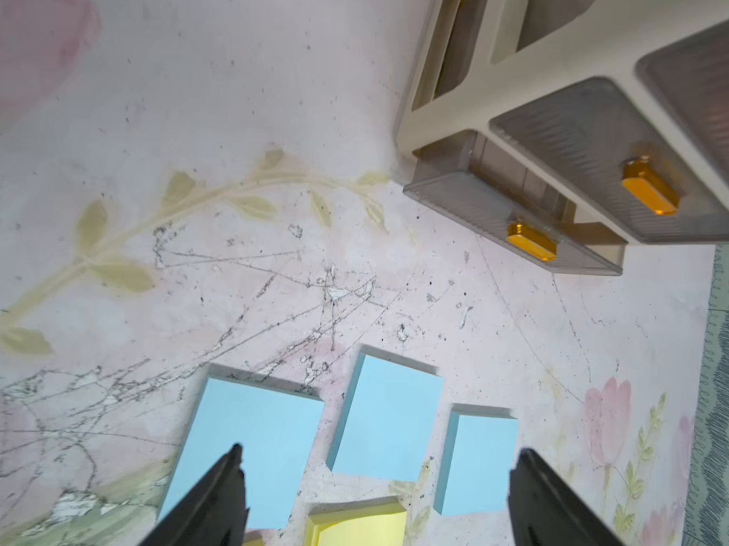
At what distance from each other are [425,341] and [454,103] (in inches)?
6.61

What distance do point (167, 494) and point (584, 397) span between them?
15.88 inches

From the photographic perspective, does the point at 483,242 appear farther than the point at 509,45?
Yes

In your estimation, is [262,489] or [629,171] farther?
[262,489]

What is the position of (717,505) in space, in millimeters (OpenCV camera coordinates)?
(559, 344, 560)

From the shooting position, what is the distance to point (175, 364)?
21.4cm

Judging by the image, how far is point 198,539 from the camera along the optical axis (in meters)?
0.076

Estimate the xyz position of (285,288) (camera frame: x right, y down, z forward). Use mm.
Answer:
(-51, 9, 242)

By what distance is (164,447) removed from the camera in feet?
0.698

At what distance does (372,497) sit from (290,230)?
195mm

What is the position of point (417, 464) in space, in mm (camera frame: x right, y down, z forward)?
(41, 138, 283)

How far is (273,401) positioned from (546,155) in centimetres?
21.6

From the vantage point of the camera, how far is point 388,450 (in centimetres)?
27.1

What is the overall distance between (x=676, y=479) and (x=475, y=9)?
0.641 m

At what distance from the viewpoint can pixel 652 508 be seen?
18.95 inches

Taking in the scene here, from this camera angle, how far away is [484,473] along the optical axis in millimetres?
316

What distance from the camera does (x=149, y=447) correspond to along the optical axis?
0.688 feet

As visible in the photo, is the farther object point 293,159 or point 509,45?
point 293,159

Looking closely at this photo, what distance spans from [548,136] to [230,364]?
22.1 centimetres

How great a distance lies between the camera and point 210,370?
0.223 metres

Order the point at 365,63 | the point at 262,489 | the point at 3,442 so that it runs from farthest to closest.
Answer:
the point at 365,63
the point at 262,489
the point at 3,442

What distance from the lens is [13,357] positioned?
18.3 cm

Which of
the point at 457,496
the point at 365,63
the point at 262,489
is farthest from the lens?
the point at 457,496
